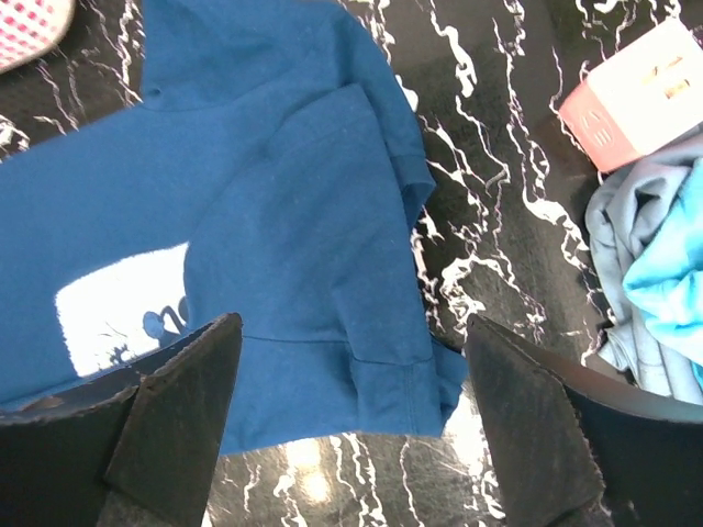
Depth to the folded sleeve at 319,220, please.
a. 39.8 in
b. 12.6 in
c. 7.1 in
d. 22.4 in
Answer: b
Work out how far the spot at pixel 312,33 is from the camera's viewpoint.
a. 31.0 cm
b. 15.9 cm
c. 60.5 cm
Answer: a
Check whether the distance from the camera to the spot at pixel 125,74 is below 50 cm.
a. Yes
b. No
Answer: a
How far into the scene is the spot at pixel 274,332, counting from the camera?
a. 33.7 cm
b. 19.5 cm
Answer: a
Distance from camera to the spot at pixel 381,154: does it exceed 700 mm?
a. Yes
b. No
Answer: b
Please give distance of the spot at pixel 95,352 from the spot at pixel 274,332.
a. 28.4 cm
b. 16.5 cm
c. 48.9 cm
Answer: b
